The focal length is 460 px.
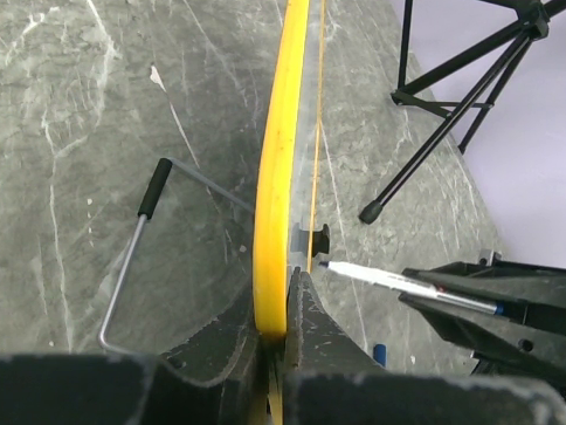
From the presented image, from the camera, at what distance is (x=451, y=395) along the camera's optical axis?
3.2 cm

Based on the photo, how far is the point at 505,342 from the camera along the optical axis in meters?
0.27

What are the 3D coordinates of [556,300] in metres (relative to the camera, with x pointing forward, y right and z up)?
(0.266, 0.165, -0.053)

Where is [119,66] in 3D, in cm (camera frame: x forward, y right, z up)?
(37.0, -12.9, 11.6)

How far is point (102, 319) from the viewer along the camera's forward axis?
11.29 inches

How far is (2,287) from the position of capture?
0.843 feet

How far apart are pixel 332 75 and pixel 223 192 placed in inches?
11.47

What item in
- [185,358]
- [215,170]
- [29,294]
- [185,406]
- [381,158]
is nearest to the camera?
[185,406]

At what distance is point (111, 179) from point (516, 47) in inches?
19.18

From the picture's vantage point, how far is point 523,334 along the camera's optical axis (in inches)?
10.51

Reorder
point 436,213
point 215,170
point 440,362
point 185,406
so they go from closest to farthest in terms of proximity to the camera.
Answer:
point 185,406 < point 215,170 < point 440,362 < point 436,213

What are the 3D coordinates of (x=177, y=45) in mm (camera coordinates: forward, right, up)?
(424, -96, 152)

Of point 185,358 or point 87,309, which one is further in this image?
point 87,309

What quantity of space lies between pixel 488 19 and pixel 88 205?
0.77m

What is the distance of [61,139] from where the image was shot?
1.027ft

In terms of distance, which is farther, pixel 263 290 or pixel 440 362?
pixel 440 362

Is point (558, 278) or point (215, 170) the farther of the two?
point (215, 170)

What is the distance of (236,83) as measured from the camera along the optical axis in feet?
1.52

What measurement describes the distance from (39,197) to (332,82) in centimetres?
40.9

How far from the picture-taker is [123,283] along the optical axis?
0.30 meters

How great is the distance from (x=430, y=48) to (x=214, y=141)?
624 millimetres

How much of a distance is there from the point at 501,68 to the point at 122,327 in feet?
1.64

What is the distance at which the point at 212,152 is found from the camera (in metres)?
0.40
